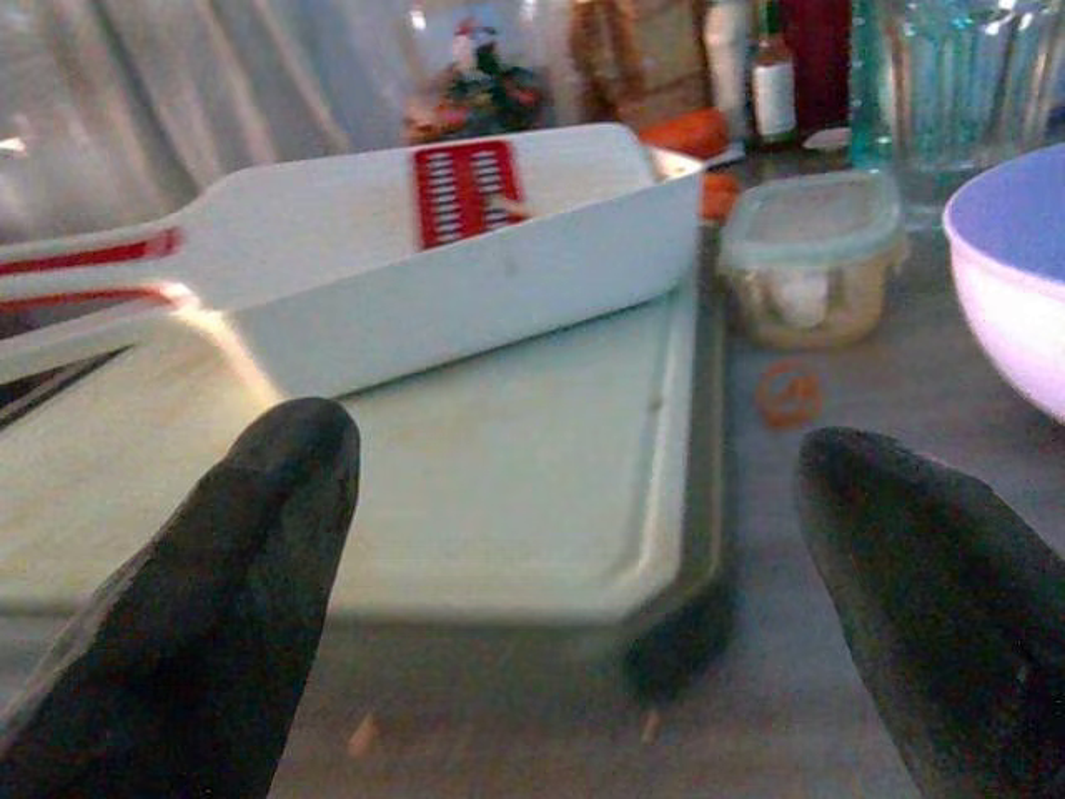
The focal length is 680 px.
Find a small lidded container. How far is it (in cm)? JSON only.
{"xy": [814, 250], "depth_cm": 22.7}
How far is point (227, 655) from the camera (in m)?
0.06
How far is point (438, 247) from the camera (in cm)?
22.9
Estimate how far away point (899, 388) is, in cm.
20.3
